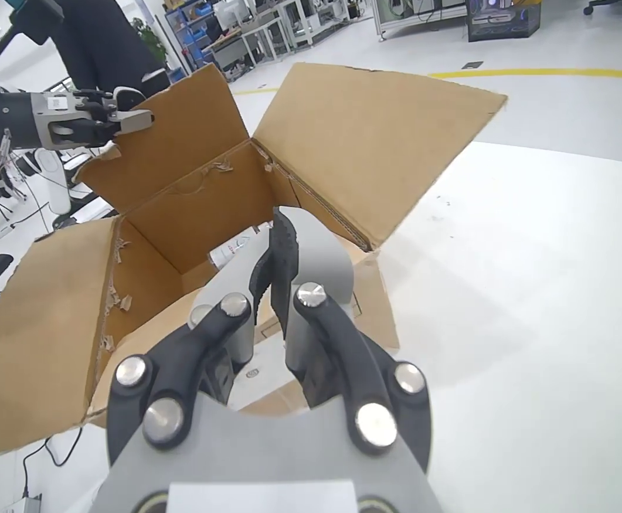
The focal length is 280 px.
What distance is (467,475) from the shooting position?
0.232 metres

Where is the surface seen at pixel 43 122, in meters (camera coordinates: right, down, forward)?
(-0.259, -0.129, 0.225)

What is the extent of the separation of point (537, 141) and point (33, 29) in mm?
1730

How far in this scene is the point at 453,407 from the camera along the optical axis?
264 mm

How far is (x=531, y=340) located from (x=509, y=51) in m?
2.562

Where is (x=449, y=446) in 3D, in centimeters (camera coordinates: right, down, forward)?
(11.4, 15.6, 24.8)

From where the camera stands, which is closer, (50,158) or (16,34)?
(16,34)

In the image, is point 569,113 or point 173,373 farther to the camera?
point 569,113

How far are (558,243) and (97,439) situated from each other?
1.470m

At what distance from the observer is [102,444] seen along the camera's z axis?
98.2 cm

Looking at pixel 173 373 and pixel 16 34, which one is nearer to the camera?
pixel 173 373

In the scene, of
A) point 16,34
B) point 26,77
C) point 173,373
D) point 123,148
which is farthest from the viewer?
point 26,77

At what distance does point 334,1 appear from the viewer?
13.379 feet

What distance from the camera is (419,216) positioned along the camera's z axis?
0.418 m

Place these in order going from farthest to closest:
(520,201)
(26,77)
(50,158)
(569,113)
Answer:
(26,77), (50,158), (569,113), (520,201)

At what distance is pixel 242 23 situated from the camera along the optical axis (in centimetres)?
437.7

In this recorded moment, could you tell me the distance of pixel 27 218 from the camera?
3.183m

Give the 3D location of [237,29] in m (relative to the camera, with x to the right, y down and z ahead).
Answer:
(-1.281, -3.989, 4.398)

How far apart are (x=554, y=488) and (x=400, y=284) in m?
0.211

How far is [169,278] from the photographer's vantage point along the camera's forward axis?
424 millimetres

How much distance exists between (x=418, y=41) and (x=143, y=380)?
355.1cm

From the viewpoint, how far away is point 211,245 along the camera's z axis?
462 millimetres

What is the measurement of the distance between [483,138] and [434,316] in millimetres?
1486
